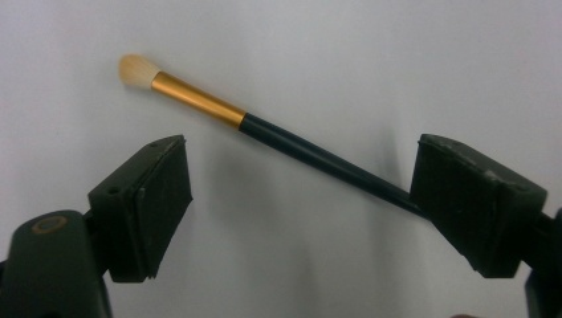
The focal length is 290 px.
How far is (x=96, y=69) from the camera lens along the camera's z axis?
0.108m

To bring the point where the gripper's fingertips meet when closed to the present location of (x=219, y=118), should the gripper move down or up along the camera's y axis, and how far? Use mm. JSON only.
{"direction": "up", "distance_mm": 23}

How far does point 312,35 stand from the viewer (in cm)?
11.1

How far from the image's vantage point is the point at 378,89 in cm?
11.2

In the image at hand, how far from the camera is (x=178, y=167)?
86 millimetres

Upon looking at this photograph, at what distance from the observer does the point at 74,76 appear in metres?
0.107

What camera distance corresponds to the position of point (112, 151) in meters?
0.109

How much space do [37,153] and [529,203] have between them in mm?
155

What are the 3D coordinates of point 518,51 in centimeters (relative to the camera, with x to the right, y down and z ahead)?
(9.6, -4.4, 11.4)

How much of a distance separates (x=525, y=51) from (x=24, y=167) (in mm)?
200

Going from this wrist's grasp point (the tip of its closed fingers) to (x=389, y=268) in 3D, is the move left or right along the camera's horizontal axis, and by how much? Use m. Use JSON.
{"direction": "right", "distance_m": 0.035}

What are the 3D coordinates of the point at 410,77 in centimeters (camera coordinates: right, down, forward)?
(5.1, -3.2, 11.3)

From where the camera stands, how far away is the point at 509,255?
71mm

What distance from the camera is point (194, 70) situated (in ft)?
0.358

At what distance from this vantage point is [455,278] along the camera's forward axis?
0.379ft

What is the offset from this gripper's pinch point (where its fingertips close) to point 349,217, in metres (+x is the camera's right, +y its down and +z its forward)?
(0.018, 0.015, 0.001)

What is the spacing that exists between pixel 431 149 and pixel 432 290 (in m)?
0.065

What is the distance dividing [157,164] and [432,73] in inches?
4.17

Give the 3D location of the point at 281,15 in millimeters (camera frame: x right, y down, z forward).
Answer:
(1, -56, 110)

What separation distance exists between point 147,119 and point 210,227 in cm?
4.7

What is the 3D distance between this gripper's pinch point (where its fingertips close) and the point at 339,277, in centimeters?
4.1

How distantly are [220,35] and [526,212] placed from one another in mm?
108
